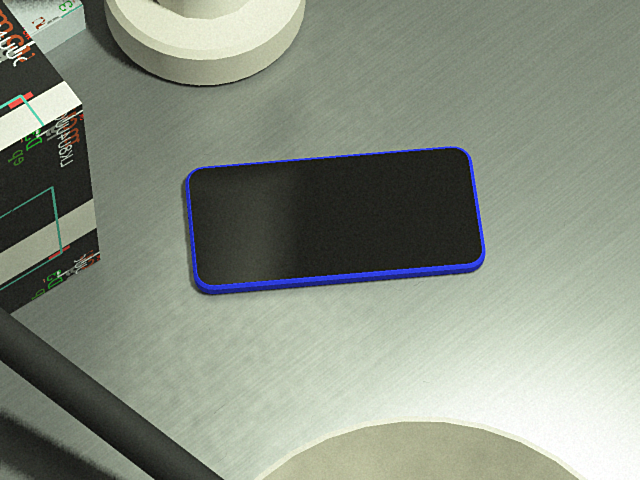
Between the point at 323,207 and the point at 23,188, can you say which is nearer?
the point at 23,188

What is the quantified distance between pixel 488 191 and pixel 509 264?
0.047 metres

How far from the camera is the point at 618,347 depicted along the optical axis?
4.802ft

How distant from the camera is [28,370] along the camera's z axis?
1381 mm

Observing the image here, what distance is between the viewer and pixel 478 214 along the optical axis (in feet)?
4.898

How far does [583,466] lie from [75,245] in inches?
11.67

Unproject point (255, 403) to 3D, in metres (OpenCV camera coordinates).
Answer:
(-0.035, 0.088, 1.444)

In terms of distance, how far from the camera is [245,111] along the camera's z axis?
1.531 m

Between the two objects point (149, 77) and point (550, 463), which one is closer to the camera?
point (550, 463)

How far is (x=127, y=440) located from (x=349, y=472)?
11.8cm

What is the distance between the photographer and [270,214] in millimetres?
1490

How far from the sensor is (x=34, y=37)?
152.7cm

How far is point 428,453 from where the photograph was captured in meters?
1.402

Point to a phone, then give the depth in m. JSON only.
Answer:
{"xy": [334, 220], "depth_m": 1.489}

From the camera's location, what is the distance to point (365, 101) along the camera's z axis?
1536mm

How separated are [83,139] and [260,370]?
17.3cm

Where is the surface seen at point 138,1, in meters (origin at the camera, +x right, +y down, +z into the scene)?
(-0.103, -0.135, 1.524)
